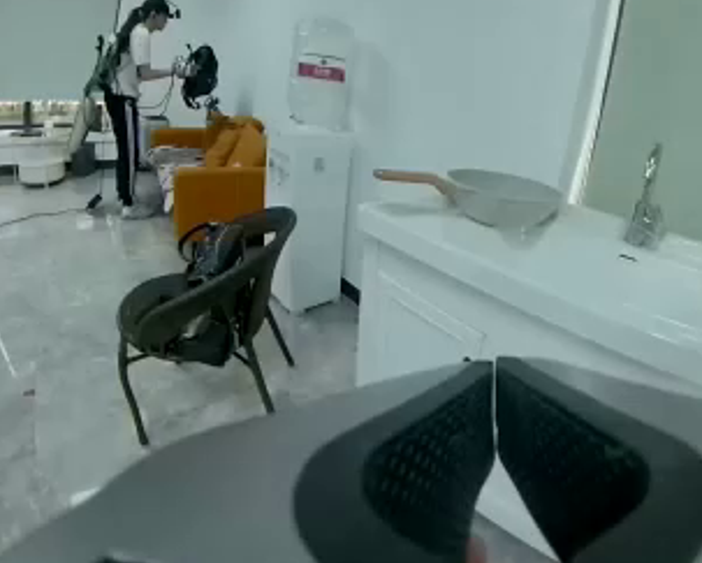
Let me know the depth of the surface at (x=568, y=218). About 799 millimeters.
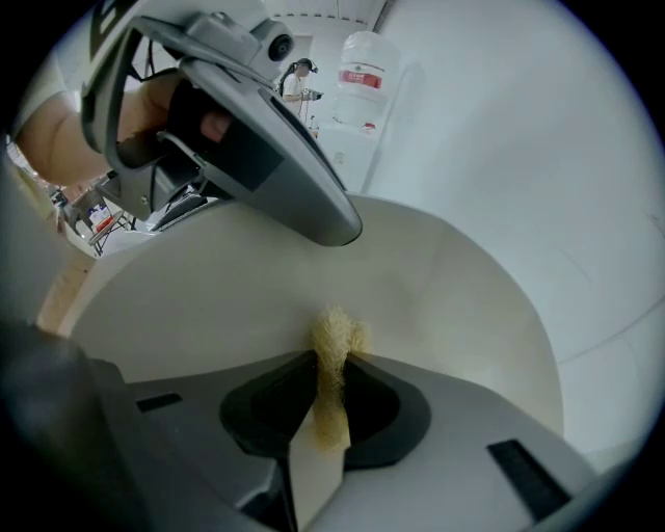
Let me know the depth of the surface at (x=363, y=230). About 103 millimeters.
